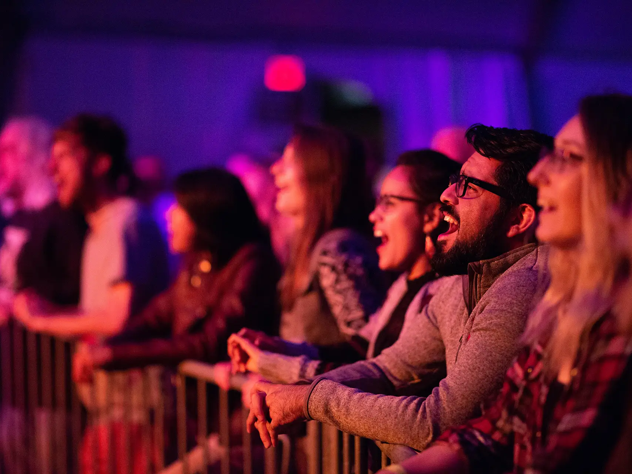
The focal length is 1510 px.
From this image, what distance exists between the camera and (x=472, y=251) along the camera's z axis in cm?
479

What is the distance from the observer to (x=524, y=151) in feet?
15.7

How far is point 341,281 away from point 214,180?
1610 millimetres

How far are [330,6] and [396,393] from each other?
12.4 meters

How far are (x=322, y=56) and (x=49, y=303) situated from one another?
980cm

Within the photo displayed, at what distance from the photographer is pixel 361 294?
653 cm

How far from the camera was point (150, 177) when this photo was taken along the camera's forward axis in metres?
14.0

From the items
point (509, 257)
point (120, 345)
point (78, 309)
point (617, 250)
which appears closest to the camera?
point (617, 250)

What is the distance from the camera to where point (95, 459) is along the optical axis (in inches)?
333

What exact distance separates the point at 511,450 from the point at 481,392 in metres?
0.34

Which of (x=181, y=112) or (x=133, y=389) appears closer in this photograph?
(x=133, y=389)

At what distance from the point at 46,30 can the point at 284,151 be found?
9959 millimetres

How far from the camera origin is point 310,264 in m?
6.96

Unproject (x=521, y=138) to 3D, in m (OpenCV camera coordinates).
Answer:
(0.66, -0.31, 4.82)

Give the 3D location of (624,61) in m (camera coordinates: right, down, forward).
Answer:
(3.62, -2.06, 17.72)

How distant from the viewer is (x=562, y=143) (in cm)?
381

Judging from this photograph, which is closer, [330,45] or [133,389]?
[133,389]

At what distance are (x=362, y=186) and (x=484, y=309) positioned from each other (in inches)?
122

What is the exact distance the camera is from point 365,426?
447 centimetres

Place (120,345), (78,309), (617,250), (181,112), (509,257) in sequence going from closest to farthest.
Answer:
(617,250) < (509,257) < (120,345) < (78,309) < (181,112)

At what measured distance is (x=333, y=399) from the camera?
182 inches

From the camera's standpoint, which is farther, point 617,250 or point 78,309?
point 78,309

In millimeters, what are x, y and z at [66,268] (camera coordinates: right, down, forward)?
(-1570, 197, 9532)
